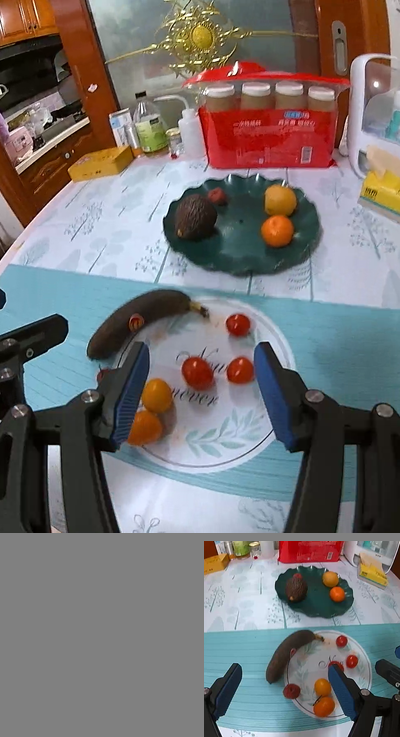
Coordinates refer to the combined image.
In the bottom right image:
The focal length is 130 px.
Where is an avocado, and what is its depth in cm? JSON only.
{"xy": [296, 589], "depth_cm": 31.4}
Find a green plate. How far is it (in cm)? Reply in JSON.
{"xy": [318, 609], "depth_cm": 33.3}
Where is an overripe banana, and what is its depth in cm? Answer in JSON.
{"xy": [287, 654], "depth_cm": 24.4}
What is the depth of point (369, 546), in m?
0.414
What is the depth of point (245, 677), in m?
0.247
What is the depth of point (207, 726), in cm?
4.3
